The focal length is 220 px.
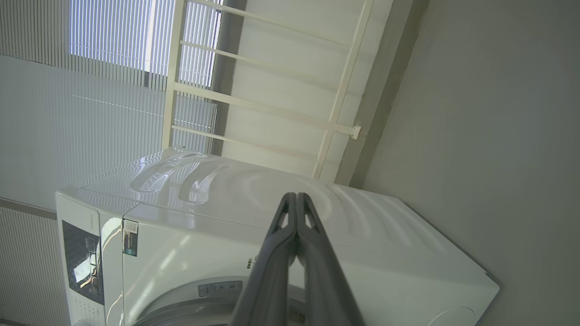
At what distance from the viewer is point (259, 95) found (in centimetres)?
112.0

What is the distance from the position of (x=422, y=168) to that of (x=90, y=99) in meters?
1.677

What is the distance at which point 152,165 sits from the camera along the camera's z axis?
52.6 cm

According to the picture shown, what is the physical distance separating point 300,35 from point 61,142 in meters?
1.512

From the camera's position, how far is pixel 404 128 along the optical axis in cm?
88.1

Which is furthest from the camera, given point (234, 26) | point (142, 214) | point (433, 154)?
point (234, 26)

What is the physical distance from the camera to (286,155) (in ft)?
3.888

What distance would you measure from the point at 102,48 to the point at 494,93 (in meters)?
1.682

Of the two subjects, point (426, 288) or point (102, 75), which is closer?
point (426, 288)

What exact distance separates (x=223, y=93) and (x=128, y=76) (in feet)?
1.864

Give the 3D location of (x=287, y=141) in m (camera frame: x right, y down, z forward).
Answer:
(-0.004, -0.115, 1.164)

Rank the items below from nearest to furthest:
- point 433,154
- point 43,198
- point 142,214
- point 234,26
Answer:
point 142,214 → point 433,154 → point 234,26 → point 43,198

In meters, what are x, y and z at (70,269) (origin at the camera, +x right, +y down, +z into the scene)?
(-0.396, 0.192, 0.388)

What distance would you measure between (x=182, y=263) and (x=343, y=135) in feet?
3.212

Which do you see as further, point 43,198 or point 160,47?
point 43,198

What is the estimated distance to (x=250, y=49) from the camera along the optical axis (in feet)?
3.482

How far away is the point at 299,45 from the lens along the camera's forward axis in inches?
41.69

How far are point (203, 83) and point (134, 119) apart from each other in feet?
1.666

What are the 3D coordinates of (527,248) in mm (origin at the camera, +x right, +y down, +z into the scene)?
(444, 158, 394)

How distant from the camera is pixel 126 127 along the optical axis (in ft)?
4.158

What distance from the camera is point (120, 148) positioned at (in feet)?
4.267

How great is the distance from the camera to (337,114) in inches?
43.03

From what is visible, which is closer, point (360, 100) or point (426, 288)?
point (426, 288)
